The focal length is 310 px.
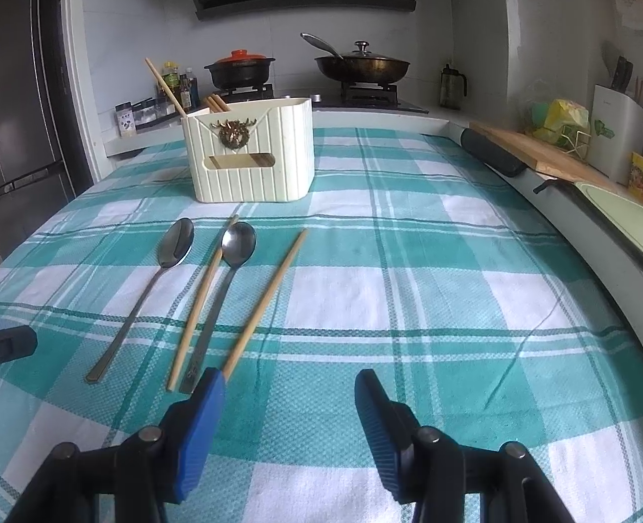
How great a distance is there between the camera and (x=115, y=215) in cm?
39.6

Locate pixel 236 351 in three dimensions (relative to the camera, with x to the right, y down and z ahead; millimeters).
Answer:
(-56, 59, 192)

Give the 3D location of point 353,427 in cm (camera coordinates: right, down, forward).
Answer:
(1.9, 9.1, 15.2)

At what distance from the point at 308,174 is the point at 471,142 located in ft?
1.332

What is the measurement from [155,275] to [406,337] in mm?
232

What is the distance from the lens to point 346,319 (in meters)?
0.223

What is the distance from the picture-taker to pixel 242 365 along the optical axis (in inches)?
7.33

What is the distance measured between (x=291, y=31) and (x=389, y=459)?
1430mm

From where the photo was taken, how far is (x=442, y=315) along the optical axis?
0.223 metres

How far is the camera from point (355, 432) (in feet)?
0.489

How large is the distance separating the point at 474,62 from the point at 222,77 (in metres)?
0.916

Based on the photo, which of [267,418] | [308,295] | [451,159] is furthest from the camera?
[451,159]

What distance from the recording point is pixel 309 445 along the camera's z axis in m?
0.142

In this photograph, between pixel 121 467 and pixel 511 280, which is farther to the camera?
pixel 511 280

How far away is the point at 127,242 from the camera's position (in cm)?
32.6

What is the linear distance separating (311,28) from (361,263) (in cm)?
125.1

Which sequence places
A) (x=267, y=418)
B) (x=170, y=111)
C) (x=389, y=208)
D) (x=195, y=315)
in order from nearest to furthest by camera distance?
1. (x=267, y=418)
2. (x=195, y=315)
3. (x=389, y=208)
4. (x=170, y=111)

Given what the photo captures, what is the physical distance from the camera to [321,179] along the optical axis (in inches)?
18.13

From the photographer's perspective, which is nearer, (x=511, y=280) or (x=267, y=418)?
(x=267, y=418)

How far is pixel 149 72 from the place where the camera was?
95.1 cm

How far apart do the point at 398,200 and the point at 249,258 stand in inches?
8.52

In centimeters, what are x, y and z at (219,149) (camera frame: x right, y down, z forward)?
(-12.5, -14.4, 35.7)

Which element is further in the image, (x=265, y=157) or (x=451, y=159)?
(x=451, y=159)
